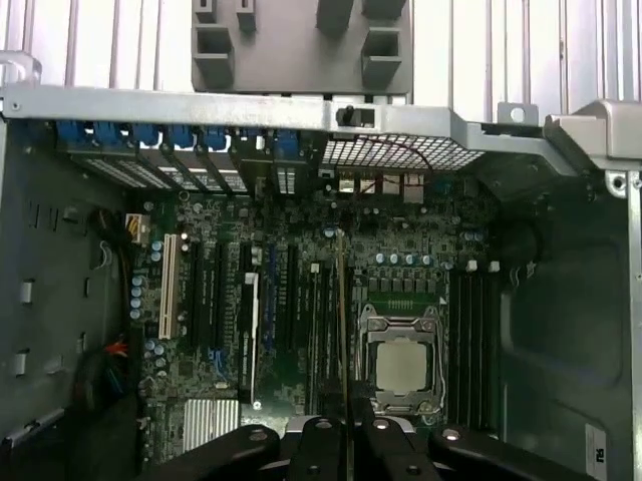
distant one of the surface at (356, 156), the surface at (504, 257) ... surface at (504, 257)
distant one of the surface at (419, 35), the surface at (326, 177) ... surface at (419, 35)
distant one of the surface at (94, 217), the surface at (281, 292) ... surface at (281, 292)
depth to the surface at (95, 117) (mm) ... 192
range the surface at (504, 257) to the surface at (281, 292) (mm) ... 201
